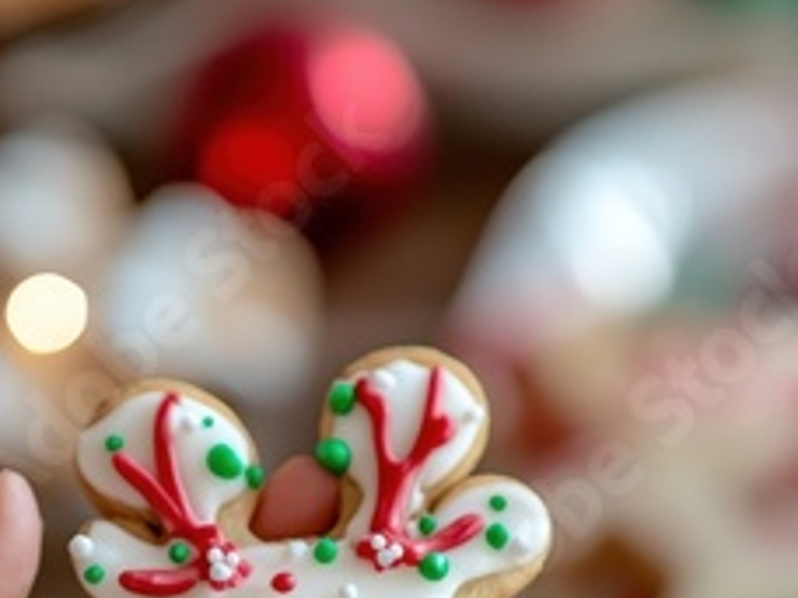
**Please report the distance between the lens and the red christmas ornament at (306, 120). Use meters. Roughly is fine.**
0.69 m

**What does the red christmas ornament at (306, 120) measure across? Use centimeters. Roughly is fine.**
6 cm

